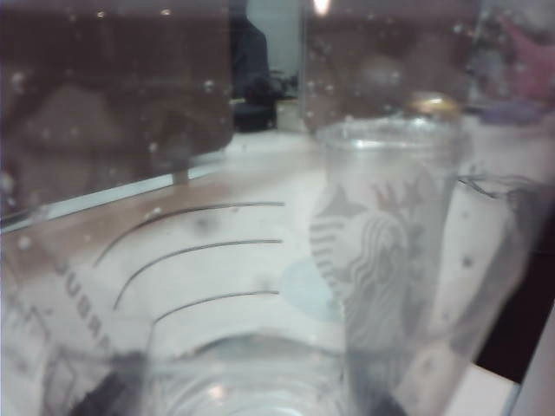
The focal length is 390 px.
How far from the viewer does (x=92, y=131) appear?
61.6cm

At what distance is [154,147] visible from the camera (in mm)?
716

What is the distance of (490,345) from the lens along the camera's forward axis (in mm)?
250

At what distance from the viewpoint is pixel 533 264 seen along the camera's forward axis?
0.35 metres

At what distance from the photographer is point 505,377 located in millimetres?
214

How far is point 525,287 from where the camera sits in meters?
0.32

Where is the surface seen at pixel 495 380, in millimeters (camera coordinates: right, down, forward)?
(118, 96, 221)

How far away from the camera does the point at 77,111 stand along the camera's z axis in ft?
1.93

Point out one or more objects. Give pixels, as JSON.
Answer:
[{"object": "coffee cup", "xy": [381, 251]}]

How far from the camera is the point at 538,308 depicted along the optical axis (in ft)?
0.94

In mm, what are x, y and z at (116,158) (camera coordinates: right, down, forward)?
(-283, -86, 664)
